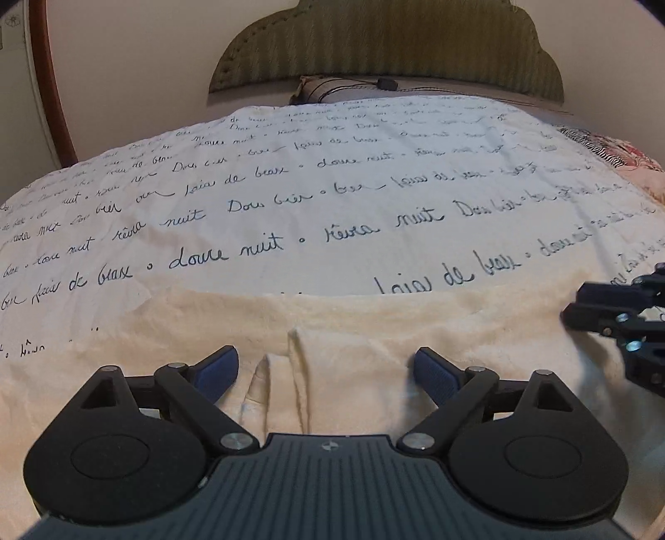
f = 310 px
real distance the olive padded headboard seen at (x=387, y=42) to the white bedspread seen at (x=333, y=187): 126.6 centimetres
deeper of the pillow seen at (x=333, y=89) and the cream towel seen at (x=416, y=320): the pillow
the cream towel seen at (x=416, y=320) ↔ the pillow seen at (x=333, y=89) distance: 99.3 centimetres
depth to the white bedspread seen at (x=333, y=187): 29.3 centimetres
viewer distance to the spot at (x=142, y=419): 6.1 centimetres
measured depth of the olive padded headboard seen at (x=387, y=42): 106.6 centimetres
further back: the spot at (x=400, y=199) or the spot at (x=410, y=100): the spot at (x=410, y=100)
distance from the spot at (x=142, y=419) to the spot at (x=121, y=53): 150.7 centimetres
